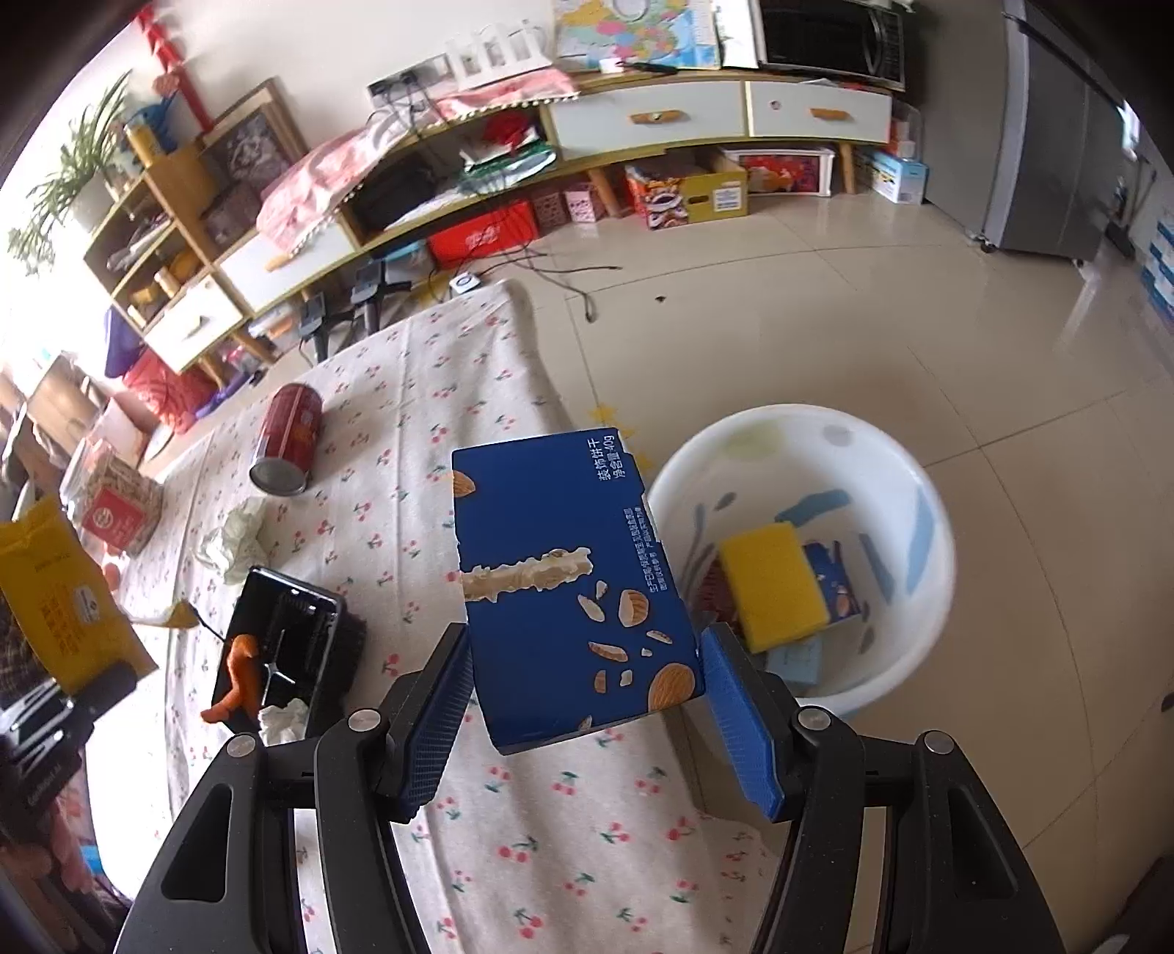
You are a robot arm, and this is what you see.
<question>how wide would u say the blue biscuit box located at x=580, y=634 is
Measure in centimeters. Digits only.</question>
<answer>5.6</answer>
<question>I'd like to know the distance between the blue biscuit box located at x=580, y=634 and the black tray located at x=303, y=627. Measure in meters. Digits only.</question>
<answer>0.226</answer>
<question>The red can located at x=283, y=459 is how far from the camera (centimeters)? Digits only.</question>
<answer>27.7</answer>
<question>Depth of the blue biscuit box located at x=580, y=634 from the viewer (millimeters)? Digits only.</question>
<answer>112</answer>
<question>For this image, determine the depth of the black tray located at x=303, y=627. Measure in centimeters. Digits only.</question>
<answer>24.1</answer>
